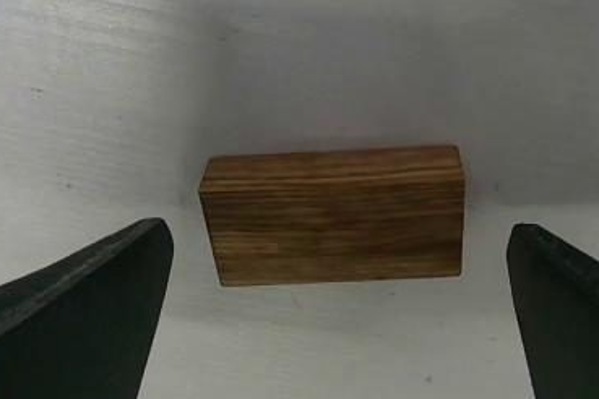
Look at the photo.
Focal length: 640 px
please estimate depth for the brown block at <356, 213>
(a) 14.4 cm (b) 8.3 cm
(a) 14.4 cm
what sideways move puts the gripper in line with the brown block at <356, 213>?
Right by 0.4 cm
